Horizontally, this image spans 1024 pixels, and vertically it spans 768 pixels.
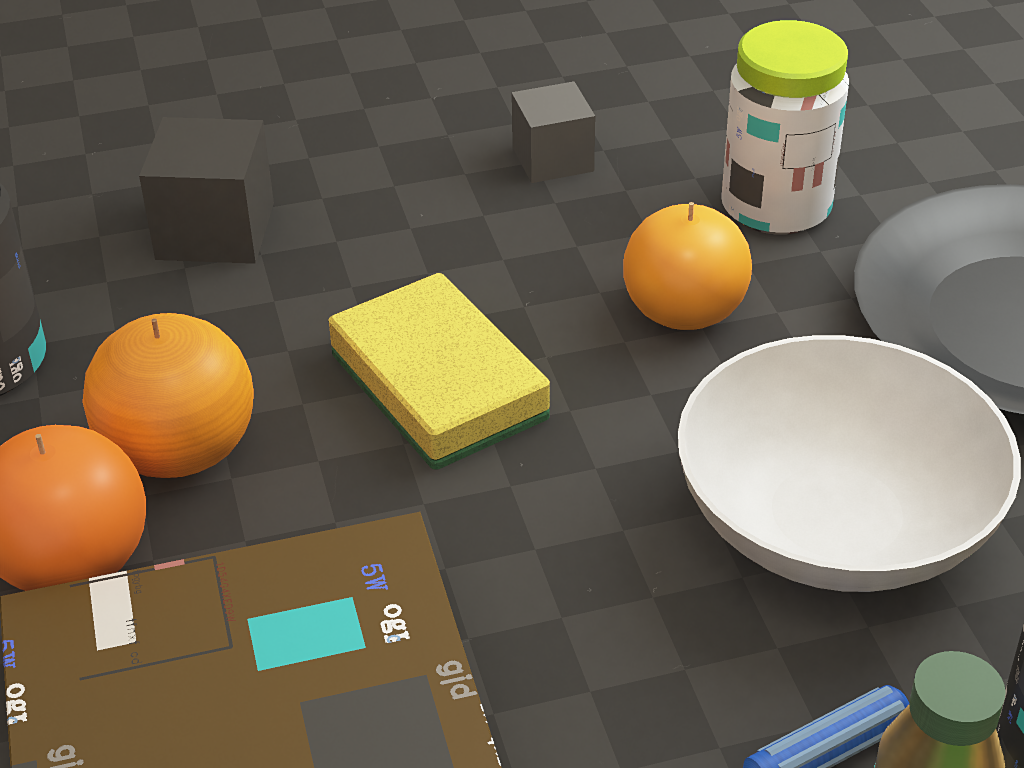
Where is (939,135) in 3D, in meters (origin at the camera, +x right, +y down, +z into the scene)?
(0.260, -0.151, 1.069)

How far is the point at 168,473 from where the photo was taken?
833mm

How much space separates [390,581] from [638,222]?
32.8 centimetres

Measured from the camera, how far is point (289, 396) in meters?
0.902

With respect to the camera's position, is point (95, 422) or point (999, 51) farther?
point (999, 51)

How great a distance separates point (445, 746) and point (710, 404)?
231 millimetres

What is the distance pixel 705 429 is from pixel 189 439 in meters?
0.243

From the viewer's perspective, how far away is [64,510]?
0.758 metres

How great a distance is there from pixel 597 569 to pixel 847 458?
14.1 centimetres

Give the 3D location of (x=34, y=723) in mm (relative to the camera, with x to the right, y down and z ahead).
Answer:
(-193, 137, 709)

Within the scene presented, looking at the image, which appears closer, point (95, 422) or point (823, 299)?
point (95, 422)

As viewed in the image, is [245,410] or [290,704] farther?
[245,410]

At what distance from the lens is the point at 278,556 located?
30.49 inches

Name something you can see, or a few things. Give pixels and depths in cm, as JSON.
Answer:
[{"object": "cube", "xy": [553, 132], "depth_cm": 101.9}, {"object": "sponge", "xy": [439, 370], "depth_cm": 87.6}]

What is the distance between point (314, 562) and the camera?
0.771 meters

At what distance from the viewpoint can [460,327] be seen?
0.900 meters

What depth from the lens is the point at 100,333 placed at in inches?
37.07

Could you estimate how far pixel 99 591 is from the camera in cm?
76.1
